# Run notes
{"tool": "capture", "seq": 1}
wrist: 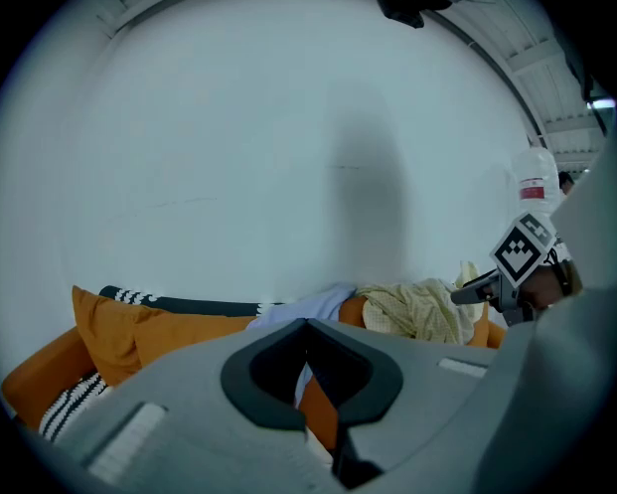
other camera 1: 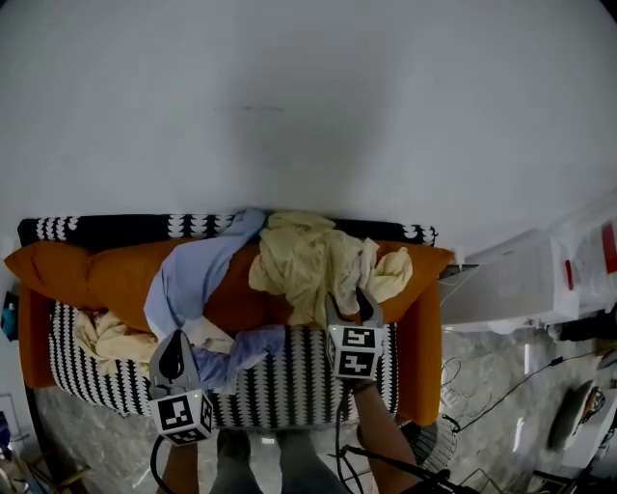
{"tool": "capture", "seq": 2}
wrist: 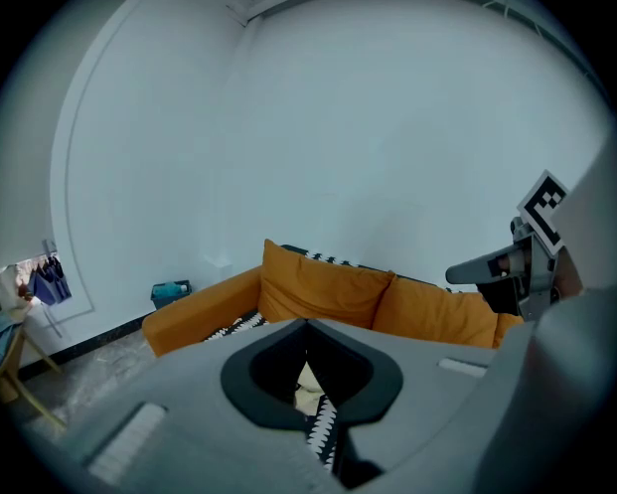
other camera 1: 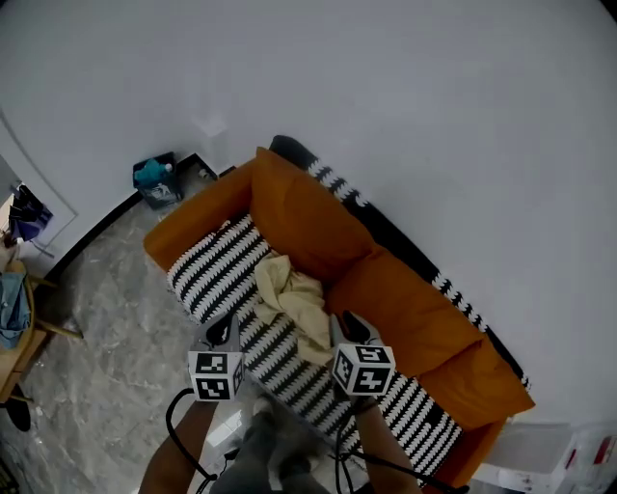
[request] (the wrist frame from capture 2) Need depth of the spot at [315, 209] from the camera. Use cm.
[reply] 66.3
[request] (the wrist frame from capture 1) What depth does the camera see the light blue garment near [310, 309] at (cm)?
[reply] 28.3
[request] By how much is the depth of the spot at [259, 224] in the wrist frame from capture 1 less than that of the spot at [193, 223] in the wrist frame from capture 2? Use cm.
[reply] 48.6
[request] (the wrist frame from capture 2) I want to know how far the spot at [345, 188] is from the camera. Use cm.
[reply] 59.4
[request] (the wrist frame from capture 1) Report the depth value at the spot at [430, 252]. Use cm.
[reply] 42.9
